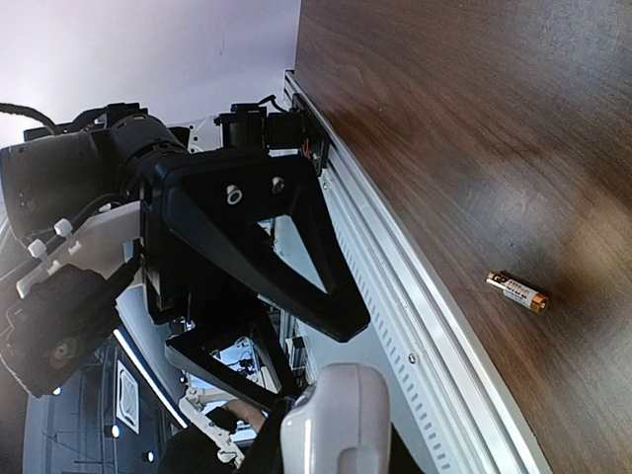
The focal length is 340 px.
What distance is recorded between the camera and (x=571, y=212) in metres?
0.133

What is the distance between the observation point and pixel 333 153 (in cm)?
44.9

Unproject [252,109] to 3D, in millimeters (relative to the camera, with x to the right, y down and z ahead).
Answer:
(-103, -190, 476)

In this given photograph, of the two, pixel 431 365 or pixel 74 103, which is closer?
pixel 431 365

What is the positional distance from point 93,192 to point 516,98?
0.798 feet

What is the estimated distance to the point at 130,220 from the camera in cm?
13.2

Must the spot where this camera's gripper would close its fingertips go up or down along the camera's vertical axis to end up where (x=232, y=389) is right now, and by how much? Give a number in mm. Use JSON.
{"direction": "down", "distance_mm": 22}

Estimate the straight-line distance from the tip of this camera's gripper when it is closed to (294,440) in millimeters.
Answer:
42

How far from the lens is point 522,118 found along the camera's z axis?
6.07 inches

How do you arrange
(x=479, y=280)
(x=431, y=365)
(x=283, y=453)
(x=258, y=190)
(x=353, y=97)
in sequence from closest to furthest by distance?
(x=283, y=453) < (x=258, y=190) < (x=479, y=280) < (x=431, y=365) < (x=353, y=97)

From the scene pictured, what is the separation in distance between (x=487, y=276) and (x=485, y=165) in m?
0.071

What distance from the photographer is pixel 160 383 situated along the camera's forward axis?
4.659 m

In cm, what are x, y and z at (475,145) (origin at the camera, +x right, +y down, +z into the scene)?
(10.0, -5.8, 19.5)

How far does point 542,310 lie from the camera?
0.491ft

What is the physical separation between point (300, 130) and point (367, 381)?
0.498 m

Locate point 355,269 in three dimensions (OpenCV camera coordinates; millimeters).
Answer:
(43, 41, 407)

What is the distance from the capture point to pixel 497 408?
0.612 ft

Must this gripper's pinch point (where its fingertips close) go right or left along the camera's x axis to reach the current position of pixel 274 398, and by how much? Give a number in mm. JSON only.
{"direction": "left", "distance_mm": 25}

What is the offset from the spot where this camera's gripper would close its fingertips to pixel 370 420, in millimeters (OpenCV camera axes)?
(7, -22, -39)

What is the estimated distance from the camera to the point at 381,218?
0.333 m

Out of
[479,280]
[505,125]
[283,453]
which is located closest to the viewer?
[283,453]

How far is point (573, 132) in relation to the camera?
0.125 m

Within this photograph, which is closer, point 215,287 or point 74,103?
point 215,287

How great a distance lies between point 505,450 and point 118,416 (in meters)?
5.198

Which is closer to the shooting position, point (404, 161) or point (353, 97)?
point (404, 161)

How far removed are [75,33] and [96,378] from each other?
471.3cm

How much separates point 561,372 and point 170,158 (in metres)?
0.214
